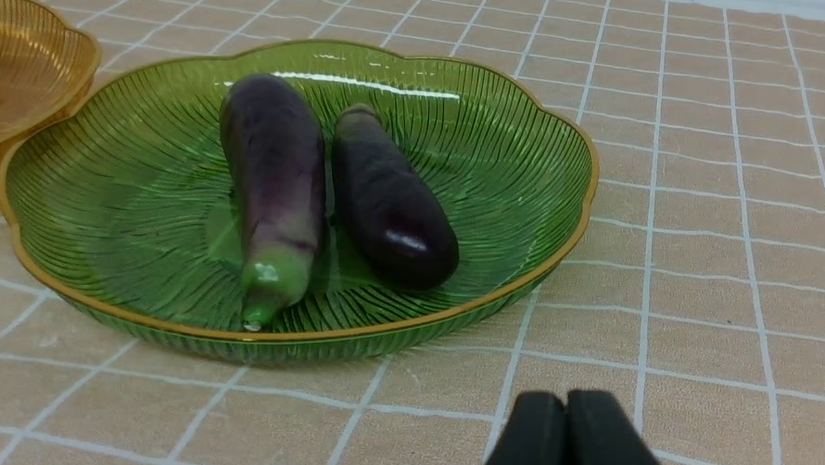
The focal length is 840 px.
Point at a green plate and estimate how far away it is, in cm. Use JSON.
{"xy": [114, 185], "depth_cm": 39.7}
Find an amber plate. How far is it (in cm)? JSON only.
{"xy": [27, 83], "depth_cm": 45.6}
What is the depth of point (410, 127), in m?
0.459
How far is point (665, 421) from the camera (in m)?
0.310
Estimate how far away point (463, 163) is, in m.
0.449
